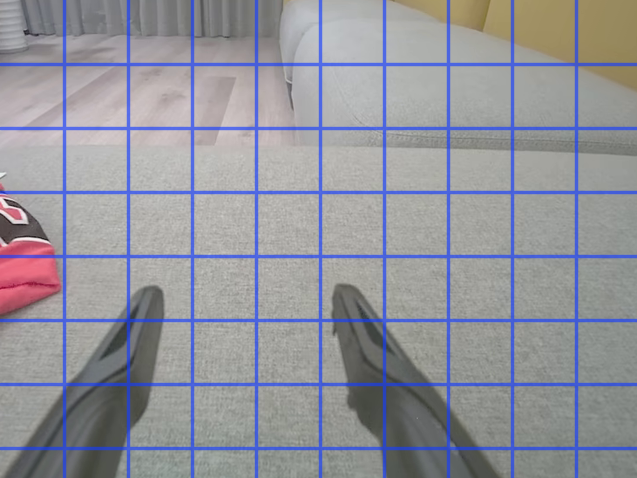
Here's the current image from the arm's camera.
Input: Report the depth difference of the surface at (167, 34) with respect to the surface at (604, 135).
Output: About 2.730 metres further away.
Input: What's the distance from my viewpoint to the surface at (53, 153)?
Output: Roughly 0.359 metres.
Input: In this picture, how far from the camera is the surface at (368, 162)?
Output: 0.371 metres.
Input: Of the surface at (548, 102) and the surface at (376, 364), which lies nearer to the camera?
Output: The surface at (376, 364) is closest.
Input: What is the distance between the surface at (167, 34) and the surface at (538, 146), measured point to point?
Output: Estimated: 3.479 metres.
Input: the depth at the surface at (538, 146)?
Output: 0.614 metres, roughly.
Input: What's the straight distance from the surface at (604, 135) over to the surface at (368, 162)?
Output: I'd say 0.428 metres.
